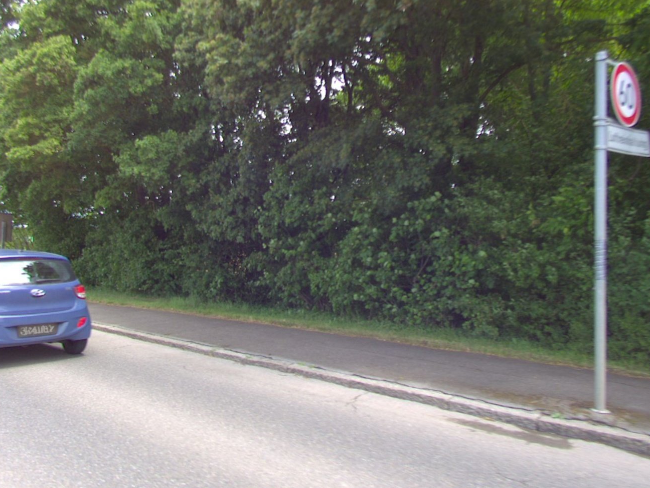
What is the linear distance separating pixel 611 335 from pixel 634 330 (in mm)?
417

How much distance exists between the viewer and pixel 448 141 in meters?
8.26

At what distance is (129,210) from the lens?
49.4ft

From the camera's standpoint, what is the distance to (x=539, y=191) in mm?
9831

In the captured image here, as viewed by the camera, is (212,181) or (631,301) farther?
(212,181)

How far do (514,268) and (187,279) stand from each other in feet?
30.4

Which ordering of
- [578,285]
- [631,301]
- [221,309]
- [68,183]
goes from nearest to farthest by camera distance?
[631,301] → [578,285] → [221,309] → [68,183]

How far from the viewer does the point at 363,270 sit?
32.0 feet

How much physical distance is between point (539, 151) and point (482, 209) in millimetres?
1223

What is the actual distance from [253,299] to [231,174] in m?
3.52

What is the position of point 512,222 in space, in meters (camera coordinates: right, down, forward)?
(2.85, -0.32, 7.89)

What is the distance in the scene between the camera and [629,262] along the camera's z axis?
25.1ft

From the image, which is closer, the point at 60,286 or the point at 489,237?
the point at 60,286

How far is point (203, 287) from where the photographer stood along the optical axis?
1366cm

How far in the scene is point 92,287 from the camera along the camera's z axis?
535 cm

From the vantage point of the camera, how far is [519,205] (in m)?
8.66

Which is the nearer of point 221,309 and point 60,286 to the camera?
point 60,286

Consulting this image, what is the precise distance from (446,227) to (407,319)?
2.82 meters

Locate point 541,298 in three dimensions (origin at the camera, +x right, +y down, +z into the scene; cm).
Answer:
(346, 85, 835)

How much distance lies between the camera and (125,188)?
1369 cm

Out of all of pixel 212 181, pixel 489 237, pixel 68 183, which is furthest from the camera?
pixel 68 183

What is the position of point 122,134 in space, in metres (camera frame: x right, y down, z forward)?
(-5.18, -2.72, 12.28)

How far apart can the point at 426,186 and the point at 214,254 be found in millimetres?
7209
